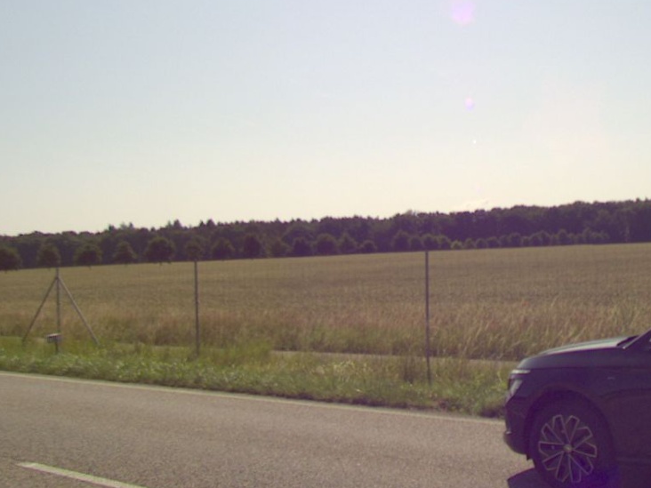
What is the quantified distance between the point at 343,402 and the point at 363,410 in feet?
1.55

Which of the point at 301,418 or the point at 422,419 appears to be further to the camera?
the point at 301,418

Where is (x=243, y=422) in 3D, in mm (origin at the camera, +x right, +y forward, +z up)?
(-983, 11326, -2152)

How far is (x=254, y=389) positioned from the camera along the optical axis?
1299 cm

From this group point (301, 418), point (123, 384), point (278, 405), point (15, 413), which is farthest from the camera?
point (123, 384)

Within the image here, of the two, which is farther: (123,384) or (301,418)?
(123,384)

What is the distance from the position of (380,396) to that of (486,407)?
2.07m

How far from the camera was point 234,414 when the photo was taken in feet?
39.0

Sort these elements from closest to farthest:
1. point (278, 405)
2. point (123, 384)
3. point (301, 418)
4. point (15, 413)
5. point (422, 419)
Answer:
point (422, 419) → point (301, 418) → point (278, 405) → point (15, 413) → point (123, 384)

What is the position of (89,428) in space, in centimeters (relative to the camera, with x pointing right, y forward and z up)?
(-281, 1141, -219)

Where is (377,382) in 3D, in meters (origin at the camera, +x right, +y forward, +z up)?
(0.78, 13.00, -1.96)

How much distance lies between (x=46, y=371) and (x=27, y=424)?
636 cm

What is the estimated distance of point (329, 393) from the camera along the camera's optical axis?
11828mm

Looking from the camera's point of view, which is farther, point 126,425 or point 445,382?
point 445,382

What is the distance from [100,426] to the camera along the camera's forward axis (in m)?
11.5

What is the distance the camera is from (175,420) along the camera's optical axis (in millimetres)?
11725

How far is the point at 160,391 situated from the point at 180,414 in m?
1.97

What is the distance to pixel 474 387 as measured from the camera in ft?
39.6

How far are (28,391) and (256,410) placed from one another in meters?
5.87

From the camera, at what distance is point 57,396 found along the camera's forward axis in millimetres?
15206

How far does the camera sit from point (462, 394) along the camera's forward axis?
11818mm

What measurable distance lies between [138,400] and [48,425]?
2.27 meters

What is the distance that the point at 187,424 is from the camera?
37.1ft
